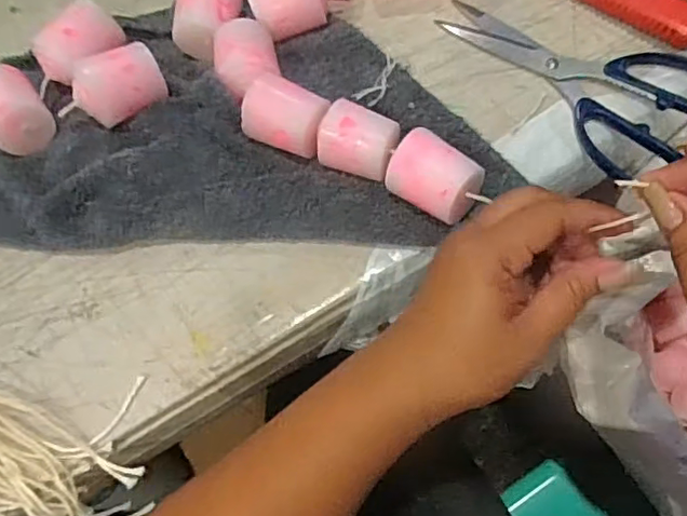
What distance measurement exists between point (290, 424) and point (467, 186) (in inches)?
5.83

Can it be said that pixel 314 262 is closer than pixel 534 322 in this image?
No

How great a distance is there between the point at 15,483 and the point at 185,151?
192 millimetres

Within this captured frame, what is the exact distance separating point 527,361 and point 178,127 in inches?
9.42

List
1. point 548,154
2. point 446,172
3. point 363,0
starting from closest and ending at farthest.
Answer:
point 446,172 → point 548,154 → point 363,0

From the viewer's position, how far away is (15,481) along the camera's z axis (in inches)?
12.81

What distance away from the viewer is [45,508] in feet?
1.059

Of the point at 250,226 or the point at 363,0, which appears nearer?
the point at 250,226

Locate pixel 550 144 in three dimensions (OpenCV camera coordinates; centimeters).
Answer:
(12.3, -6.7, 36.4)

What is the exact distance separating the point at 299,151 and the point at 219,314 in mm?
99

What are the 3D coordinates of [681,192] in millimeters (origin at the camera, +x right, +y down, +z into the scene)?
(133, -26, 237)

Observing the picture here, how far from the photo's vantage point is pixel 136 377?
1.108 feet

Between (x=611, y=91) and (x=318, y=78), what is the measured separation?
0.179 meters

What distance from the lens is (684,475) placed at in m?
0.352

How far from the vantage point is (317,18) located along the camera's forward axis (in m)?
0.403

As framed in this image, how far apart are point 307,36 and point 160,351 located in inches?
8.36

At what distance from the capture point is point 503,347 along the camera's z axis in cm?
25.3

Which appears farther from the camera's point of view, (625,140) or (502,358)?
(625,140)

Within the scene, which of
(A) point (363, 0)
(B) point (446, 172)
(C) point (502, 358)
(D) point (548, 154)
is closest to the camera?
(C) point (502, 358)

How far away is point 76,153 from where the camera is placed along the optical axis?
395 millimetres

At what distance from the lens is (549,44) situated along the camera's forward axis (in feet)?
1.287

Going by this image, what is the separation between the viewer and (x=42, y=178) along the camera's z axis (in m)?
0.385

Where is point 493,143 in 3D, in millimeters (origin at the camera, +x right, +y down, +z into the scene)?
(89, -67, 367)
